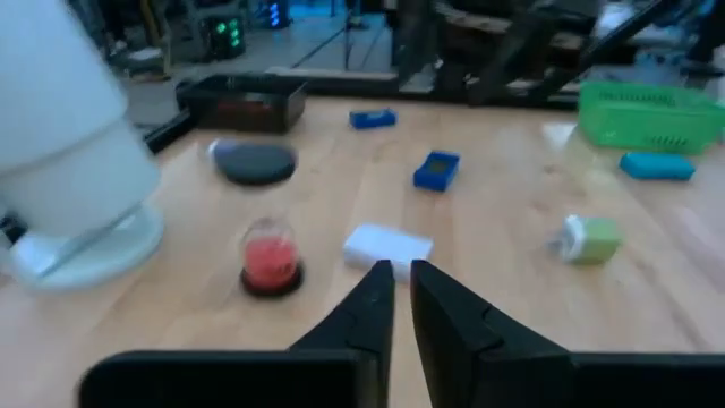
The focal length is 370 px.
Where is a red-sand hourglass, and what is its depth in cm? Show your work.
Pixel: (273, 273)
Edges: (271, 218), (271, 296)
Apparent span = 296 - 218 = 78 px
True span: about 5.4 cm
Depth = focal length * true span / apparent span = 370 * 5.4 / 78 = 25.6 cm
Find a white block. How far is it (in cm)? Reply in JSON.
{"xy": [376, 243], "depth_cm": 27.8}
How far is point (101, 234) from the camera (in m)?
0.289
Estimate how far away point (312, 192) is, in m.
0.369
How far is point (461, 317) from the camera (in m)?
0.069
